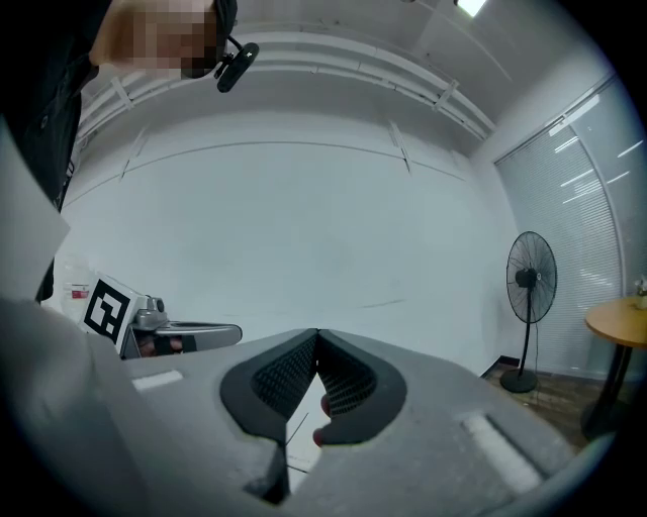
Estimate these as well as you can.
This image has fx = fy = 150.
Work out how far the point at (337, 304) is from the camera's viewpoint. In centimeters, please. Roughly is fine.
About 76 centimeters
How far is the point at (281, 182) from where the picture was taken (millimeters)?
About 824 millimeters
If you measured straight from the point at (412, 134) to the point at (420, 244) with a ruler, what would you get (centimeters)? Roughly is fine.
About 122 centimeters
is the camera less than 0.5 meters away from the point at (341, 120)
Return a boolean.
False
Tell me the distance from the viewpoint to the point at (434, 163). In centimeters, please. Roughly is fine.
About 113 centimeters
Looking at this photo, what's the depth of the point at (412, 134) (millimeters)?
About 1166 millimeters
